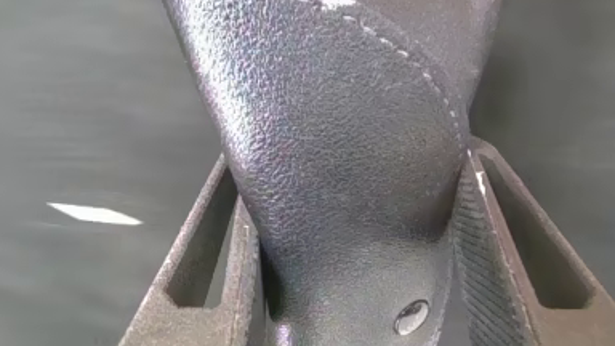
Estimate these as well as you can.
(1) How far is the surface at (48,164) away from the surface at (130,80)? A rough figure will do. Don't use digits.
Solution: six centimetres
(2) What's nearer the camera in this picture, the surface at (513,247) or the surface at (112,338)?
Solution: the surface at (513,247)
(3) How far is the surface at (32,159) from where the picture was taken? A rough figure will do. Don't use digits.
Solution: twenty-four centimetres
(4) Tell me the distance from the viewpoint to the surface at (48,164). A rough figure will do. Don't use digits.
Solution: twenty-four centimetres
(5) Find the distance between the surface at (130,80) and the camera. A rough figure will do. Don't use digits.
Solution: twenty-two centimetres
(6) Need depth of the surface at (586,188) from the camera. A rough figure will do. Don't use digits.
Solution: twenty-one centimetres
